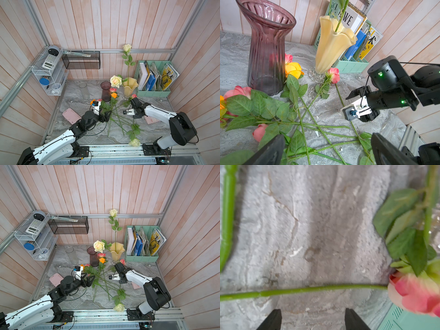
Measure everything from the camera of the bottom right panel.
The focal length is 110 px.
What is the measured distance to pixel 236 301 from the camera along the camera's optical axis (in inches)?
3.35

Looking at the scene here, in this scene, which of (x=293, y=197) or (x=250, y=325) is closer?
(x=293, y=197)

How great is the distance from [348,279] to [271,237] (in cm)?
10.8

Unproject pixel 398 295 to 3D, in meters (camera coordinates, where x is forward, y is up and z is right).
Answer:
(0.176, -0.066, 0.099)

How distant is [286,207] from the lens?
7.6 centimetres

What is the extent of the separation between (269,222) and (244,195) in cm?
2.1

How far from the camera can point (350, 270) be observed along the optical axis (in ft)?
0.465

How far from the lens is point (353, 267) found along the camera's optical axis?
141 mm

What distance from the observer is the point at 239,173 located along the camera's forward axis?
0.056m

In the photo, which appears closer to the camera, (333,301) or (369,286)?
(333,301)

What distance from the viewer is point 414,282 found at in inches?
6.30

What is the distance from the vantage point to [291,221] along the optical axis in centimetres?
8.1

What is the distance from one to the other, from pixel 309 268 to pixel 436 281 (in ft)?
0.532

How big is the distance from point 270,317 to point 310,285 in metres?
0.051

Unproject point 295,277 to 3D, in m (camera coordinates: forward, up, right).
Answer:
(0.105, -0.028, -0.035)

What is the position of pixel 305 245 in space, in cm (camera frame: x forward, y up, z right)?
(9.6, 0.1, -2.3)

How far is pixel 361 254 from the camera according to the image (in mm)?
138

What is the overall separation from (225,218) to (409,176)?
15.8cm

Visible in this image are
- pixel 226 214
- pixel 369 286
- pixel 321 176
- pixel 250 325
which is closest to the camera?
pixel 226 214

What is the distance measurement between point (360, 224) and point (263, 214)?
8.8 cm

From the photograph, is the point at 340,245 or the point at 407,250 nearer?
the point at 340,245

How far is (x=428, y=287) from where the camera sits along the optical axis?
15.6 cm

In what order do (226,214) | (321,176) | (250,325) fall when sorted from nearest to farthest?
(226,214)
(321,176)
(250,325)
